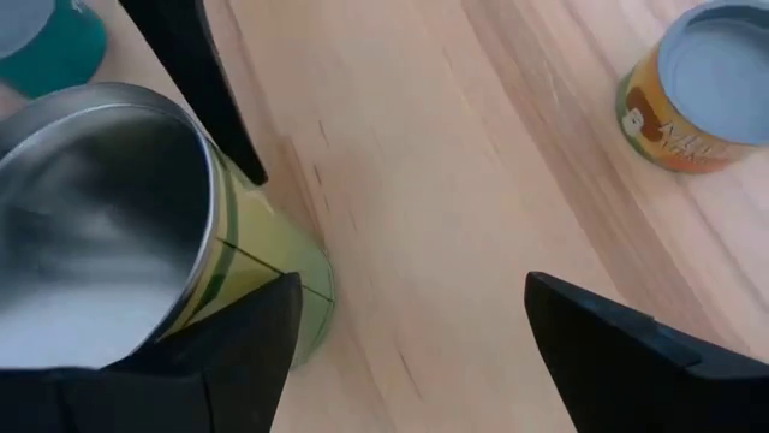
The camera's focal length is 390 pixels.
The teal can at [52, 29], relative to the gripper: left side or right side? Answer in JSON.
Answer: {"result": "left"}
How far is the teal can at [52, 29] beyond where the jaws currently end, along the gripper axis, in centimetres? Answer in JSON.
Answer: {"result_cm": 11.3}
